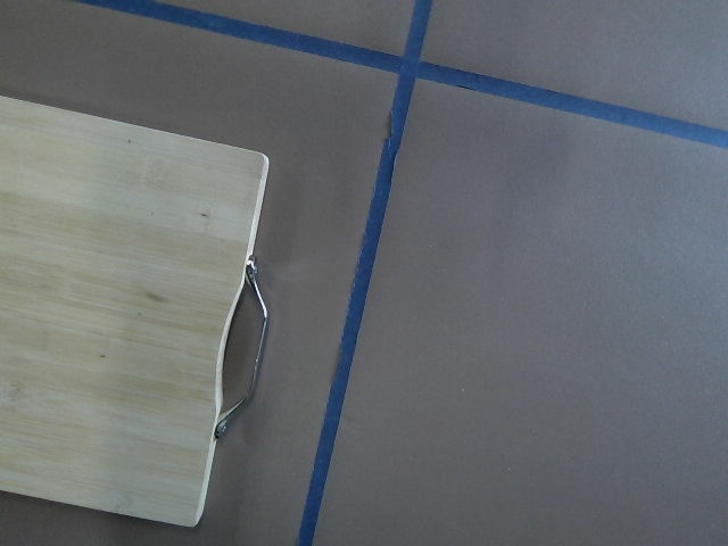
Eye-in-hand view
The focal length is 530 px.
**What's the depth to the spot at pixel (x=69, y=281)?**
32.2 centimeters.

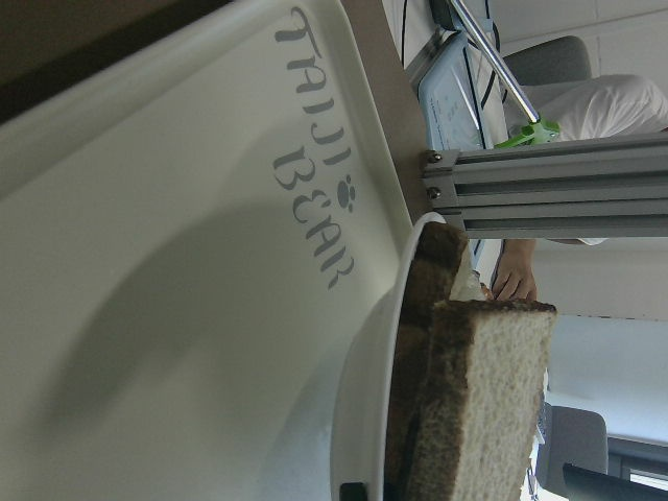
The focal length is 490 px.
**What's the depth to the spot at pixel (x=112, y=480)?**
13.9 centimeters.

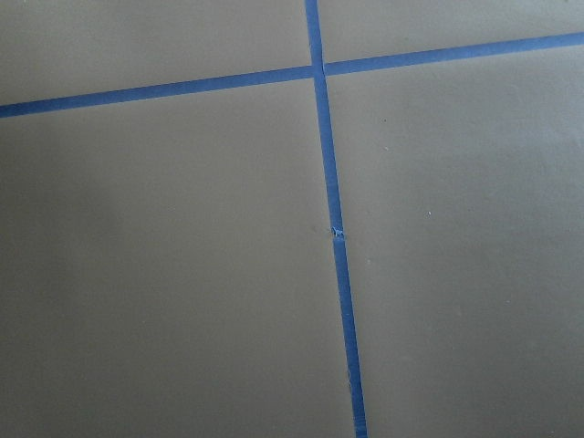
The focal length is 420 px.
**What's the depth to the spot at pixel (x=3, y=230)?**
35.2 centimeters.

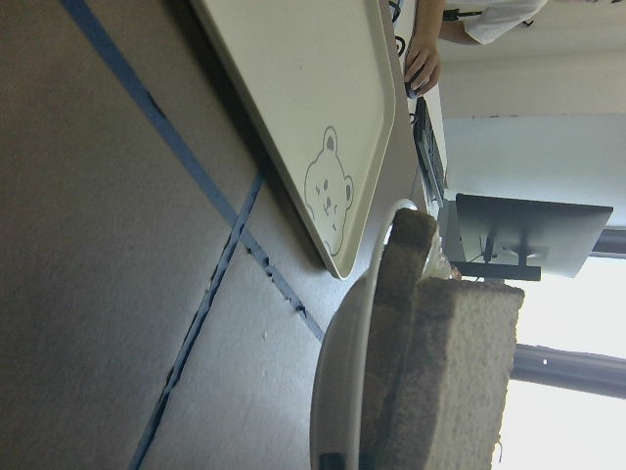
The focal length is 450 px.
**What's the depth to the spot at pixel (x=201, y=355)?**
26.1 centimeters.

